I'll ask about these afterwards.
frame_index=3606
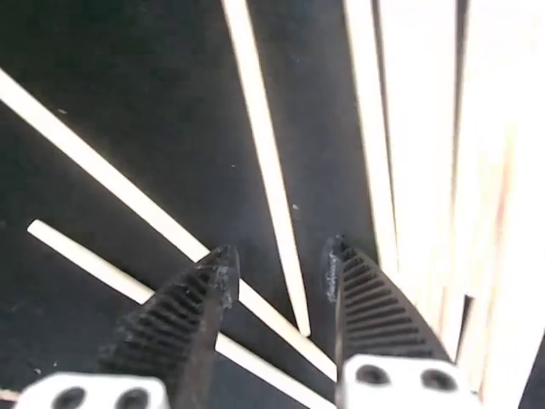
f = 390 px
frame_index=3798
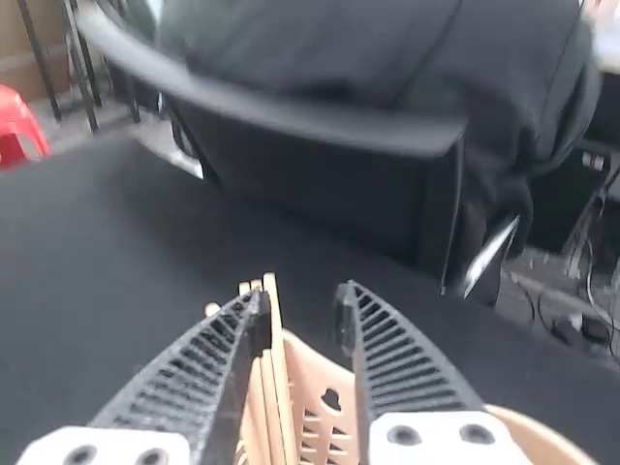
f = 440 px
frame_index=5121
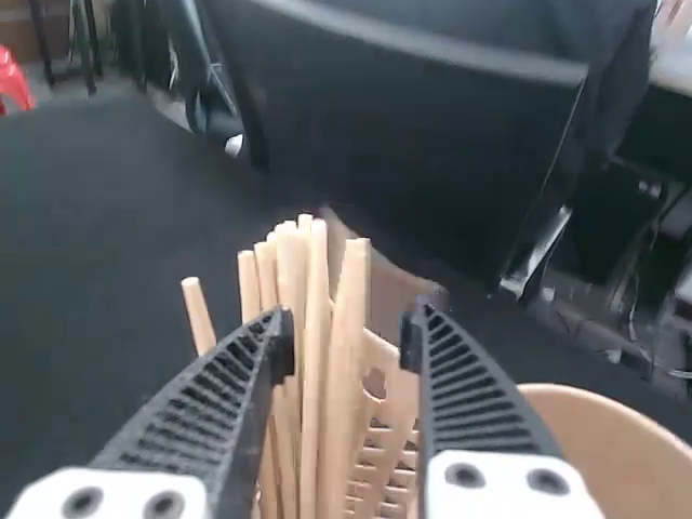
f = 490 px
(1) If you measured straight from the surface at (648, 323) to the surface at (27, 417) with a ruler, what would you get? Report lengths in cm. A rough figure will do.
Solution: It comes to 141 centimeters.
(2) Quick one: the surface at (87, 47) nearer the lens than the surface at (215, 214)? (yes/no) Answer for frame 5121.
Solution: No.
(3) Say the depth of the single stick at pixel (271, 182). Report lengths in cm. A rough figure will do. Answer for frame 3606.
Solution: The single stick at pixel (271, 182) sits about 13 centimeters away.
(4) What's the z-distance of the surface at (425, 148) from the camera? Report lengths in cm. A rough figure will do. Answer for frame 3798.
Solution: Somewhere near 27 centimeters.
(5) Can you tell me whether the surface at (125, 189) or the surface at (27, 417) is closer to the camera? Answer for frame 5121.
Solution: The surface at (27, 417) is in front.
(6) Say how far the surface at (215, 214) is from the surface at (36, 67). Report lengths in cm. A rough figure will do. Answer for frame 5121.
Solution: I'd say 88 centimeters.
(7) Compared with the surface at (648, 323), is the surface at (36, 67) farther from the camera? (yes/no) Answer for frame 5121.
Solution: No.
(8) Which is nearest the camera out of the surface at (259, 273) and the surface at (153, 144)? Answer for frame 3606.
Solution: It's the surface at (153, 144).
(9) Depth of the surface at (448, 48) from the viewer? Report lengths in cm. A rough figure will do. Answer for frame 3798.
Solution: Estimated at 29 centimeters.
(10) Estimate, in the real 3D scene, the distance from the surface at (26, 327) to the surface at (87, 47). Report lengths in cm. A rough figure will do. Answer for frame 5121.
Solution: approx 86 centimeters
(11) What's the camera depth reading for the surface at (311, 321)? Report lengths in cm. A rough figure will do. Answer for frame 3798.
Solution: I'd say 37 centimeters.
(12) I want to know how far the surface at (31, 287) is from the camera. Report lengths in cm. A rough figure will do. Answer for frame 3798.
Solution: Somewhere near 38 centimeters.
